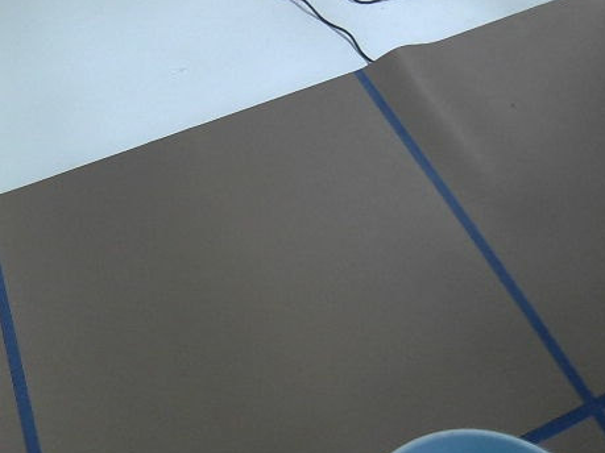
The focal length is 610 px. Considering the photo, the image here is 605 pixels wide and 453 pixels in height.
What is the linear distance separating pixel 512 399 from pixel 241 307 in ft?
0.74

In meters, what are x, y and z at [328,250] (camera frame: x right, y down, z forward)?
(0.023, 0.022, 0.545)

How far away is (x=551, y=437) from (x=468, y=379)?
0.07 metres

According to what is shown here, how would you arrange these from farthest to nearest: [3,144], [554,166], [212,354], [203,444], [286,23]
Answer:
[286,23] > [3,144] > [554,166] > [212,354] > [203,444]

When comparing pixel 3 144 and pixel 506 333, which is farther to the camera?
pixel 3 144

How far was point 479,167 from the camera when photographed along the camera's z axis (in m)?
0.59

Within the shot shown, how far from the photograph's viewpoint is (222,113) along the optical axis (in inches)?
30.28

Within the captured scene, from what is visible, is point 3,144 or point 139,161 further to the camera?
point 3,144

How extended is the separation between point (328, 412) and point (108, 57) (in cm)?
59.0

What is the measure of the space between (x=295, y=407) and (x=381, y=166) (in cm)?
24.7

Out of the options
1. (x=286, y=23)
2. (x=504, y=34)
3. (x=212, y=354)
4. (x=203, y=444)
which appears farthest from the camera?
(x=286, y=23)

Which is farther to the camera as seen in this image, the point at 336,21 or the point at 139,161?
the point at 336,21

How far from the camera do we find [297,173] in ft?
1.94

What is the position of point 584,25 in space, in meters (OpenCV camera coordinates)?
(0.317, -0.226, 0.698)

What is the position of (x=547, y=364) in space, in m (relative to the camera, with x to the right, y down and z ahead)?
(0.195, 0.110, 0.487)

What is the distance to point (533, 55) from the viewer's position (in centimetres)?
67.3

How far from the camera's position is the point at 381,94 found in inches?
25.35

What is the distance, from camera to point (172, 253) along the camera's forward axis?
544mm

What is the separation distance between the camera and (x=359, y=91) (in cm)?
64.6

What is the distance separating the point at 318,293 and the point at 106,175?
0.24 meters

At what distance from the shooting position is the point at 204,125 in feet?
2.04

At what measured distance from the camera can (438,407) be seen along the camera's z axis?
1.538 ft

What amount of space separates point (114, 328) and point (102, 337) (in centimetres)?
1.2
